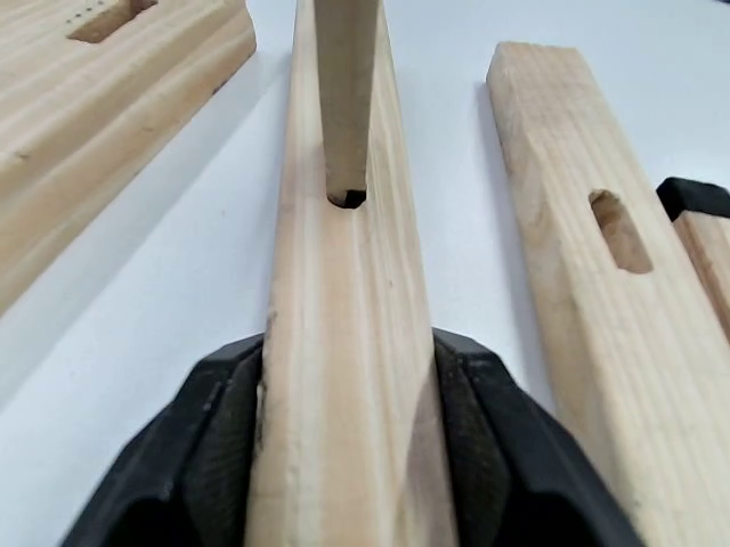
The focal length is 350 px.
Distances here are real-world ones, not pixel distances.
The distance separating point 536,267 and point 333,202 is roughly 7.6 centimeters.
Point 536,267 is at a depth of 12.4 centimeters.
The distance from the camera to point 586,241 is 11.1 centimeters.
